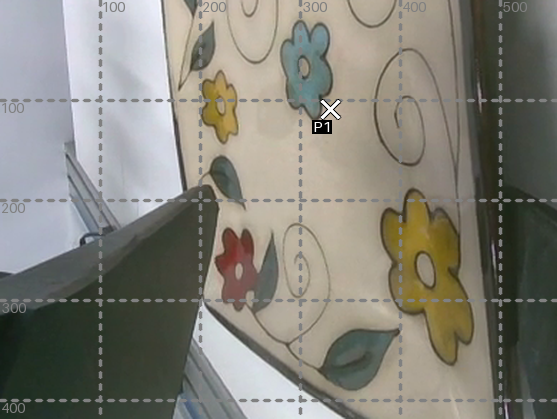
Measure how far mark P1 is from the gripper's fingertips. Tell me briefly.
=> 5.1 cm.
